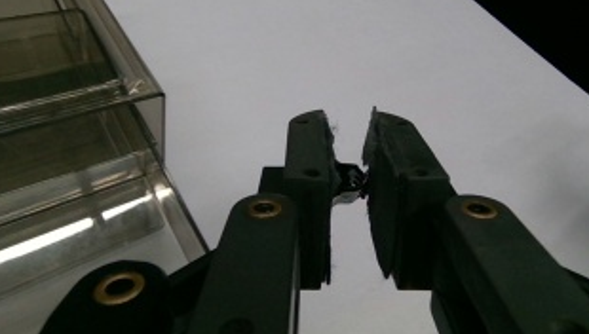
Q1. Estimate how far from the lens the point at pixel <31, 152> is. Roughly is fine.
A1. 6 in

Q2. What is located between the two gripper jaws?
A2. A small, dark, shiny object is between the tips of the jaws.

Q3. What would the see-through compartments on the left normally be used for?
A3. They would normally be used for storing and organizing small items.

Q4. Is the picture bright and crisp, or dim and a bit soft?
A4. Dim and a bit soft.

